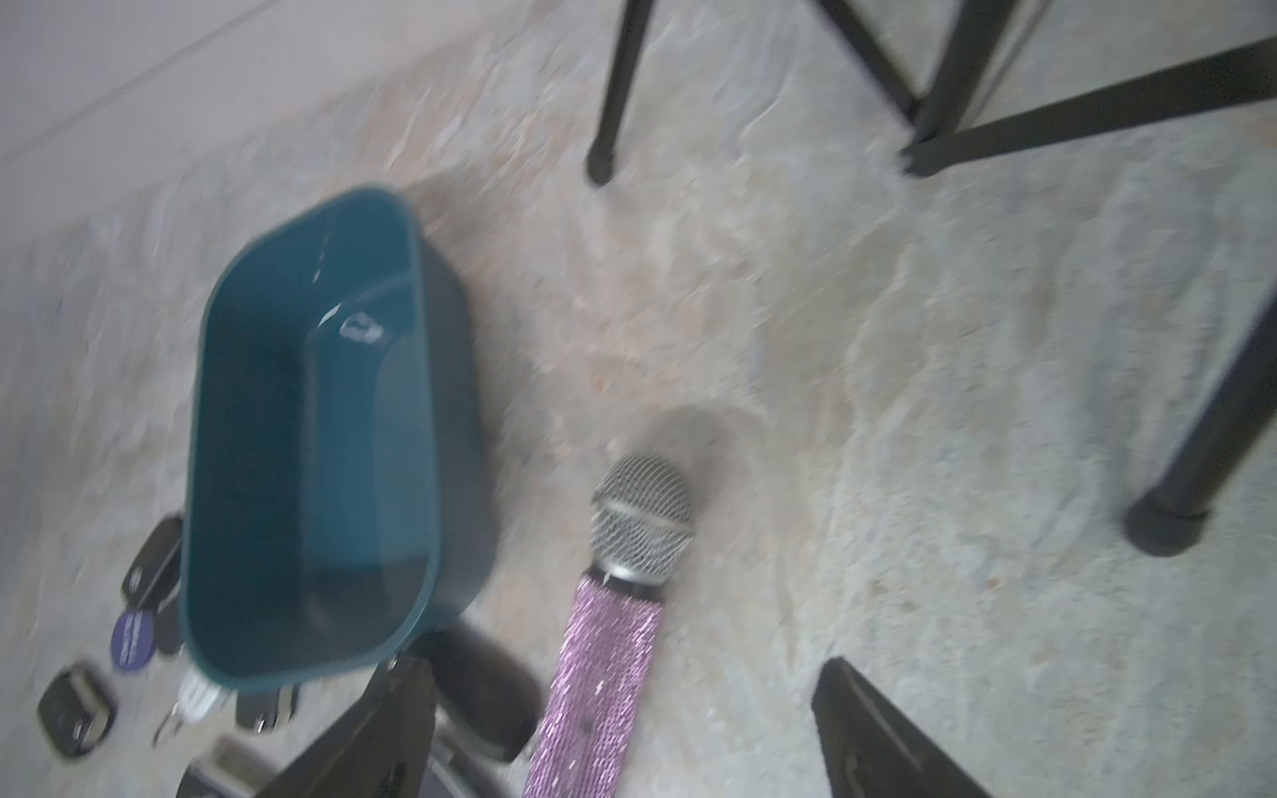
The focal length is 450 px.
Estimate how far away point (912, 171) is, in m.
0.214
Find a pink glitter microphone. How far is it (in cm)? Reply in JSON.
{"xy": [608, 684], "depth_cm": 18.9}
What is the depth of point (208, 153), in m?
0.460
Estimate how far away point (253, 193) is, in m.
0.432
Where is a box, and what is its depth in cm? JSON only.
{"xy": [276, 449], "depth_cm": 29.2}
